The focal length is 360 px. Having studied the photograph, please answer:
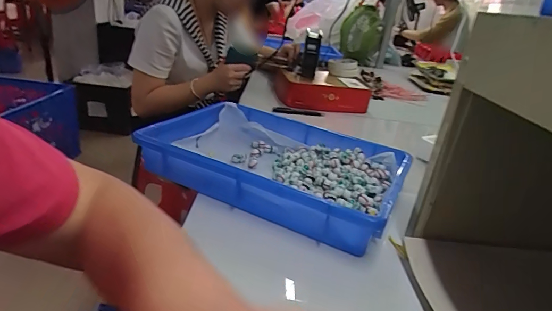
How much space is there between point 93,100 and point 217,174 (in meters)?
2.222

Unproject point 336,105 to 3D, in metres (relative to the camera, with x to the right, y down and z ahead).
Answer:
(0.158, -0.130, 0.946)

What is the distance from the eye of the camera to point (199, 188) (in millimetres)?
504

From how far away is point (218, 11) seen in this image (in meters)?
1.100

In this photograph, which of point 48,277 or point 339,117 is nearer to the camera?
point 339,117

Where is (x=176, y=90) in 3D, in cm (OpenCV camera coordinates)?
(-29.0, -18.8, 105.0)

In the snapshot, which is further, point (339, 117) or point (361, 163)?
point (339, 117)

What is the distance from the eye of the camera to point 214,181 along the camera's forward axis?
482 millimetres

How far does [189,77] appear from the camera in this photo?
1.069 m

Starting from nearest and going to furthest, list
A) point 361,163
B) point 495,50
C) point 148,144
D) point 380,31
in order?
point 495,50
point 148,144
point 361,163
point 380,31

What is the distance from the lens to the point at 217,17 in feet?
3.680

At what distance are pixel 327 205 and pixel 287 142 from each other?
0.894ft

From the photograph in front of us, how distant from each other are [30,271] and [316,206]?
3.522 ft

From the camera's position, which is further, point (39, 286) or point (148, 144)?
point (39, 286)

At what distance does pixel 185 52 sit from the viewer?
3.436 ft

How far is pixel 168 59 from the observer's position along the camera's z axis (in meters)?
1.007

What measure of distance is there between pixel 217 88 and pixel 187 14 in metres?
0.213

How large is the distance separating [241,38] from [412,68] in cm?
78.4

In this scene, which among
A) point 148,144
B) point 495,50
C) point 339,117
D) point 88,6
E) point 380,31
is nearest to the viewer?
point 495,50

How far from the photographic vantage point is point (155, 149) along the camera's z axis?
1.650 feet

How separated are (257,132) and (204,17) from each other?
0.566 m

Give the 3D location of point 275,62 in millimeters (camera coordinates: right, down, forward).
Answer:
(-2, -269, 1042)

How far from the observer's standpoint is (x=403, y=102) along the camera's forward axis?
113.7cm
